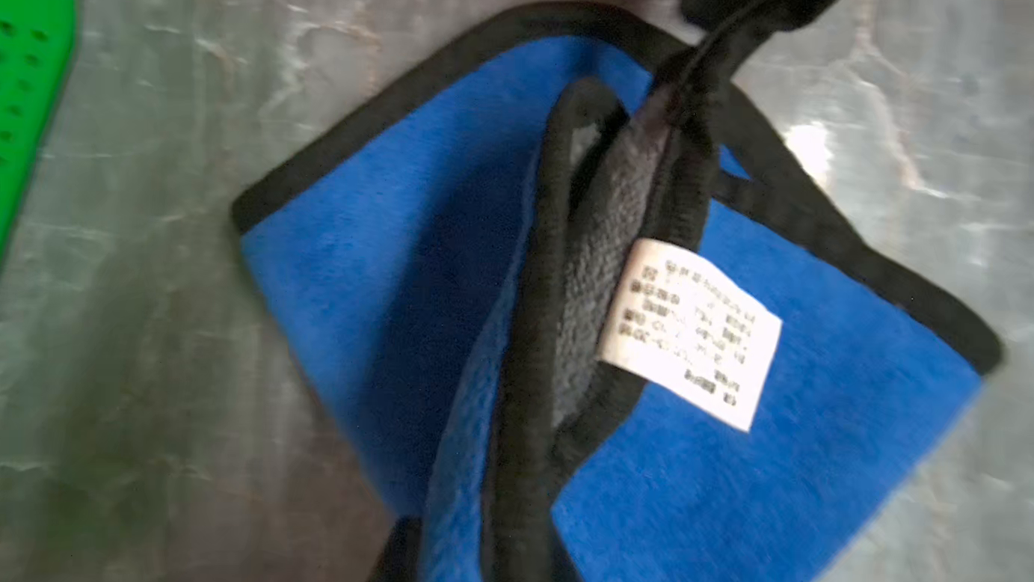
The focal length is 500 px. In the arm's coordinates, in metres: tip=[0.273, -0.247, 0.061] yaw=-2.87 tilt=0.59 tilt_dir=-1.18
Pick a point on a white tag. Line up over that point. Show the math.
White tag: at (690, 333)
Where the gripper would land: (475, 536)
Offset right in the picture ≈ 0.045 m
Offset up in the picture ≈ 0.035 m
Picture right, in the arm's axes = (cos(yaw), sin(yaw)) = (cos(-2.87), sin(-2.87)) = (-0.963, -0.268)
Picture up, in the arm's axes = (-sin(yaw), cos(yaw)) = (0.268, -0.963)
Move = offset right · picture right + offset up · picture up = 0.045 · (-0.963, -0.268) + 0.035 · (0.268, -0.963) = (-0.034, -0.046) m
Goal = tip + move = (0.273, -0.247) + (-0.034, -0.046) = (0.239, -0.293) m
Length of the move = √((-0.034)² + (-0.046)²) = 0.057 m
Lined up to begin with (within 0.02 m)? 0.057 ≥ 0.02, so no
